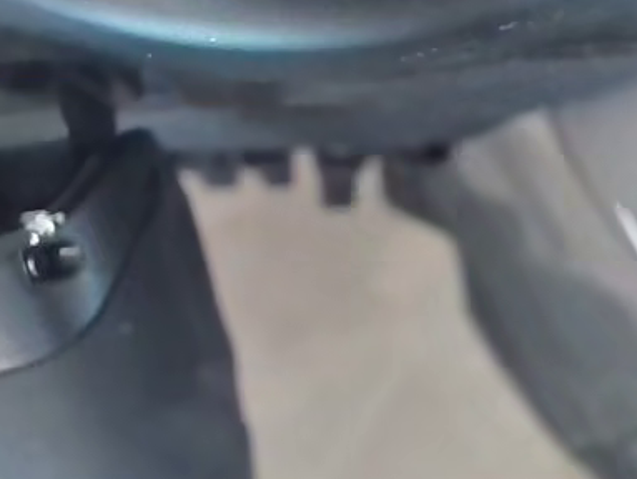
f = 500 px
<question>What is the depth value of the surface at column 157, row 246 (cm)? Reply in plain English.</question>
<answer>The camera sees the surface at column 157, row 246 at a depth of 5.9cm.</answer>
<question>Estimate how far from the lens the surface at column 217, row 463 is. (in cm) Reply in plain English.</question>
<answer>The image puts the surface at column 217, row 463 at a depth of 6.8cm.</answer>
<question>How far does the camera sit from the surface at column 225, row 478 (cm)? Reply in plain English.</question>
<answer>Along the camera's viewing axis, the surface at column 225, row 478 is 6.9cm out.</answer>
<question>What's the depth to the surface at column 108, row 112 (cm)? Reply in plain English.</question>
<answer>The surface at column 108, row 112 has a depth from the camera of 5.7cm.</answer>
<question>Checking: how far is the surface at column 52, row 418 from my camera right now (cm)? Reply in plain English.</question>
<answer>The image puts the surface at column 52, row 418 at a depth of 5.2cm.</answer>
